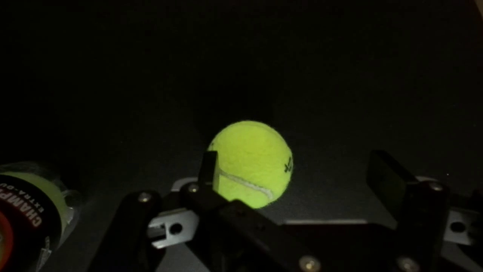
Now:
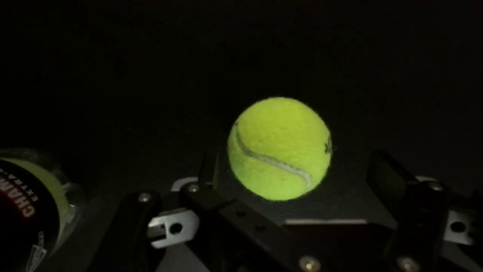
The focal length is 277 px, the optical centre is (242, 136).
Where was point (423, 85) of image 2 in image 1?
[382, 105]
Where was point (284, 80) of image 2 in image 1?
[258, 99]
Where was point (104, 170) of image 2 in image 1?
[98, 176]
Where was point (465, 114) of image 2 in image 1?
[418, 130]
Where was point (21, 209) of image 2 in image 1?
[31, 220]
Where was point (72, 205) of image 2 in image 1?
[71, 208]
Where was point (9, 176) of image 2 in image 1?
[20, 192]
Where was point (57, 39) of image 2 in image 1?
[53, 62]
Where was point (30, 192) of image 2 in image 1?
[37, 204]
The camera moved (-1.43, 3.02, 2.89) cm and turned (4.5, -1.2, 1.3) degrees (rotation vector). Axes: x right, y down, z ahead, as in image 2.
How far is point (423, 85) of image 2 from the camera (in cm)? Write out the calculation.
In image 1: (382, 105)
Lens distortion: small
Corrected for the turn = (382, 105) rotated by (-4.5, 1.2, -1.3) degrees = (388, 123)
Shift in y = 123 - 85 = 38 px
Pixels from centre = 123 - 136 = -13 px
Depth = (focal length × move down - pixels from centre × move ahead) / shift = (277 × 3.02 - (-13) × 2.89) / 38 = (836.54 - (-37.57)) / 38 = 874.11 / 38 = 23.0 cm
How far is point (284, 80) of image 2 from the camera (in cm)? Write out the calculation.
In image 1: (258, 99)
Lens distortion: small
Corrected for the turn = (258, 99) rotated by (-4.5, 1.2, -1.3) degrees = (263, 121)
Shift in y = 121 - 80 = 41 px
Pixels from centre = 121 - 136 = -15 px
Depth = (focal length × move down - pixels from centre × move ahead) / shift = (277 × 3.02 - (-15) × 2.89) / 41 = (836.54 - (-43.35)) / 41 = 879.89 / 41 = 21.5 cm
